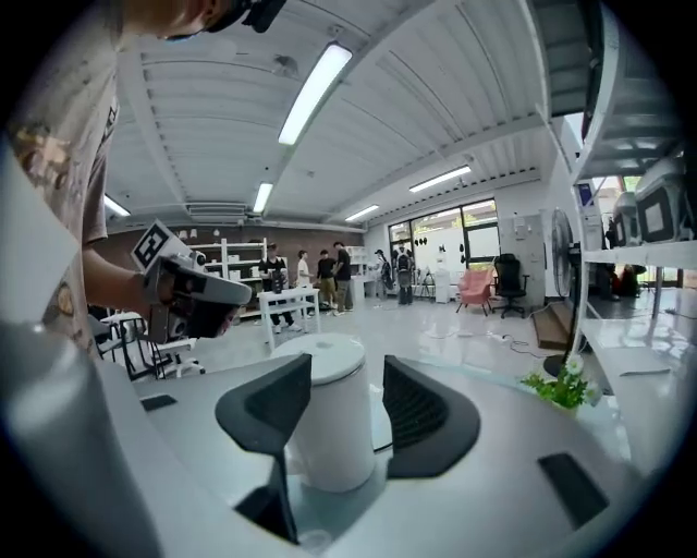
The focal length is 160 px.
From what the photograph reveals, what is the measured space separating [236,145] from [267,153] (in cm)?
48.5

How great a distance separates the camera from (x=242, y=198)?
10.891 feet

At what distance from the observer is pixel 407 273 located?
12.913 ft

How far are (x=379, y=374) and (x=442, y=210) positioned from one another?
4531 millimetres

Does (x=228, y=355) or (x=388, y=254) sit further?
(x=388, y=254)

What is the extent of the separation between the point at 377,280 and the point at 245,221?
4.25 meters

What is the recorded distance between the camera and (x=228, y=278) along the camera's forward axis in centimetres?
344.3

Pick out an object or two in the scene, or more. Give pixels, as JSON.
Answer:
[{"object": "kettle", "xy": [326, 421]}]

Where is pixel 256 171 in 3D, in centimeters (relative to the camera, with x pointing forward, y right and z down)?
(248.1, -166.4, -189.0)

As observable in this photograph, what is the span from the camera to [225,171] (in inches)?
87.96

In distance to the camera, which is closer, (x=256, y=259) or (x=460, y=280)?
(x=460, y=280)

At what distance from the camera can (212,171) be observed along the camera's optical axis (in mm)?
2112

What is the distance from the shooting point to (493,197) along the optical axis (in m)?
2.96

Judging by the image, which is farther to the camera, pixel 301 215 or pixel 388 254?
pixel 388 254

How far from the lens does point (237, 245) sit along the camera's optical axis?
3.65 m

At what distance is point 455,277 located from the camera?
3.97m

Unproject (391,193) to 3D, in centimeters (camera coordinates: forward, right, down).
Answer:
(394.8, 112.9, -213.2)

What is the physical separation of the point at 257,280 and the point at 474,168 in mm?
5702
